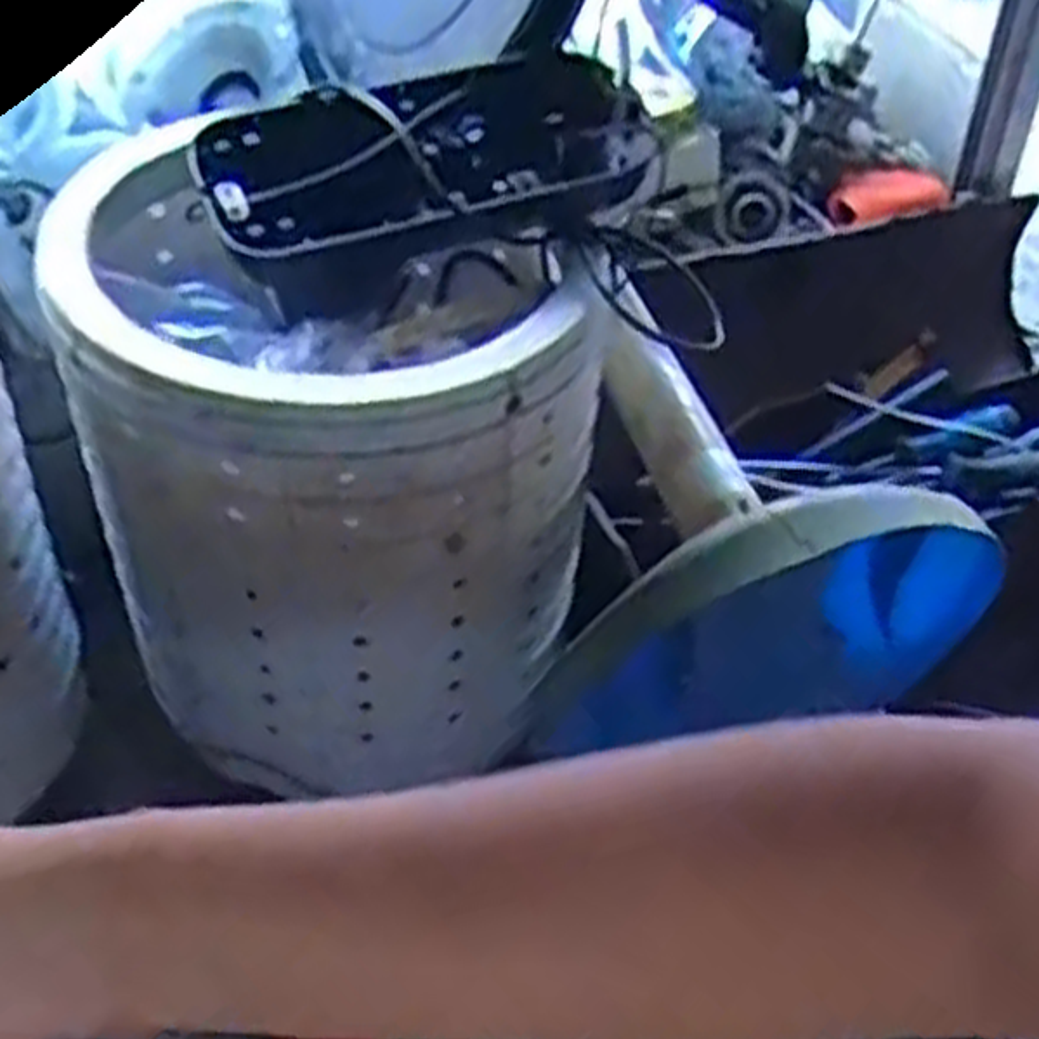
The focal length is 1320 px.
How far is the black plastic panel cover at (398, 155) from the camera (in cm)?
69.7
